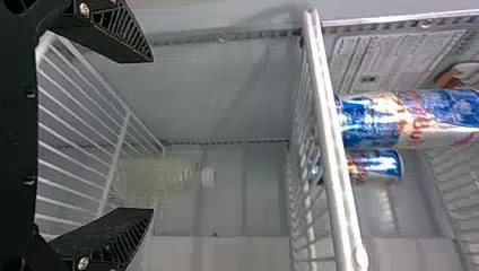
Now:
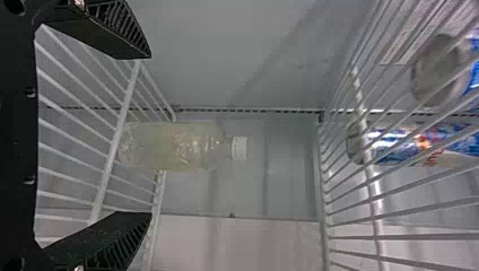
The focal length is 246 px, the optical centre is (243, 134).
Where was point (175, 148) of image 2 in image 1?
[157, 179]
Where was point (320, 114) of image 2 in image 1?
[288, 143]
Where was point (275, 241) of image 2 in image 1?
[250, 255]
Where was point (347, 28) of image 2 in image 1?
[285, 79]
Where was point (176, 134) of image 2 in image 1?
[157, 168]
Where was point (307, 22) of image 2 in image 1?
[253, 77]
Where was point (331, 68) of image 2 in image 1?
[284, 107]
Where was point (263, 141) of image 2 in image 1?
[241, 168]
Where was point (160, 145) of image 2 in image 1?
[145, 177]
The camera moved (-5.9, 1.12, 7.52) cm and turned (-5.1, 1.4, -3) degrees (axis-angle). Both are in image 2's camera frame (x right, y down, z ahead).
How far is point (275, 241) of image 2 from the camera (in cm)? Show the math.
Same point in image 1: (250, 255)
Lens distortion: small
Without the rotation = (250, 255) rotated by (5.1, -1.4, 3) degrees = (238, 229)
Parallax in x = 238 - 275 = -37 px
Pixels from centre = 238 - 243 = -5 px
Depth = (focal length × move right - pixels from centre × move ahead) / parallax = (246 × (-5.9) - (-5) × 7.52) / (-37) = (-1451.4 - (-37.6)) / (-37) = -1413.8 / (-37) = 38.2 cm
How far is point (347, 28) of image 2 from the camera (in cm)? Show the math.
Same point in image 1: (285, 79)
Lens distortion: small
Without the rotation = (285, 79) rotated by (5.1, -1.4, 3) degrees = (283, 58)
Parallax in x = 283 - 347 = -64 px
Pixels from centre = 283 - 243 = 40 px
Depth = (focal length × move right - pixels from centre × move ahead) / parallax = (246 × (-5.9) - 40 × 7.52) / (-64) = (-1451.4 - 300.8) / (-64) = -1752.2 / (-64) = 27.4 cm
